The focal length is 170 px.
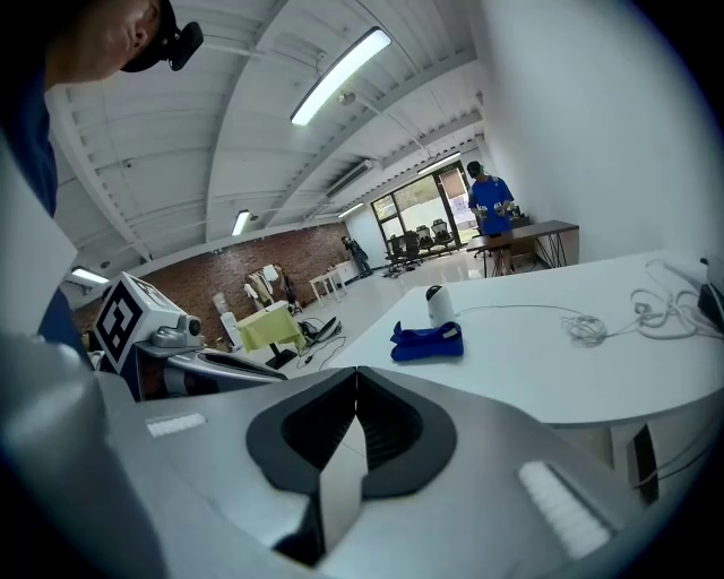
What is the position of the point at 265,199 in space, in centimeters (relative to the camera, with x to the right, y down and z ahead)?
(-206.7, -187.5, 327.5)

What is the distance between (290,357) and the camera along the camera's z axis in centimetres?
216.3

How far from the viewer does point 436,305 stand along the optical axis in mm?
448

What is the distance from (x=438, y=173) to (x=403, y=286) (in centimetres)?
361.4

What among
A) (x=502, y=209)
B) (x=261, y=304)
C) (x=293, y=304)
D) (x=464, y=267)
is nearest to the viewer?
(x=502, y=209)

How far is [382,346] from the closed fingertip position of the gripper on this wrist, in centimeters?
39.9

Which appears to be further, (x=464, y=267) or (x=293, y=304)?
(x=293, y=304)

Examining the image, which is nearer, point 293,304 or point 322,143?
point 322,143

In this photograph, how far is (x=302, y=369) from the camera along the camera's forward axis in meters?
1.843

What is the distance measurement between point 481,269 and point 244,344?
12.429 feet

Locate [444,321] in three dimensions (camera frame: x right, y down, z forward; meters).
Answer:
(0.238, 0.104, 0.448)

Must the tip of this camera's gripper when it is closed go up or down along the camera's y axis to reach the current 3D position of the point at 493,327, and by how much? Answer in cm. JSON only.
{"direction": "down", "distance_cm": 5.2}

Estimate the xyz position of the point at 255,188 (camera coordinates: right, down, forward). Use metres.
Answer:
(-1.953, -1.810, 2.679)

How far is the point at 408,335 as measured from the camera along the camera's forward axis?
1.253ft

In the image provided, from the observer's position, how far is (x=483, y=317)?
41.1 cm

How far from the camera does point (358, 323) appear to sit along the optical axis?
2.609 meters

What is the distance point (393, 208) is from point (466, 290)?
4639 millimetres

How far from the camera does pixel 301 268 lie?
511.0 cm

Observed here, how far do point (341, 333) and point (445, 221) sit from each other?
169.11 inches

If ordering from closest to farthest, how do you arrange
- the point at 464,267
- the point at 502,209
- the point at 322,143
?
the point at 502,209 → the point at 322,143 → the point at 464,267

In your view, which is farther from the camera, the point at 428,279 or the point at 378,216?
the point at 378,216

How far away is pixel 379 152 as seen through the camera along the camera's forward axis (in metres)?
3.125

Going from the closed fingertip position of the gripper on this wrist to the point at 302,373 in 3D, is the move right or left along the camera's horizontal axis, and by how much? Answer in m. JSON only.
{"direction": "left", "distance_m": 0.632}

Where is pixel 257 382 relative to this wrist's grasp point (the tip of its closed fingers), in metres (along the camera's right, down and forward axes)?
(-0.075, 0.026, 0.009)

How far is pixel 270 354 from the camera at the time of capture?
8.255 feet

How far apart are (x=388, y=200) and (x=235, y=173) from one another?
3842mm

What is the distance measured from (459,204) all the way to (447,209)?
416 mm
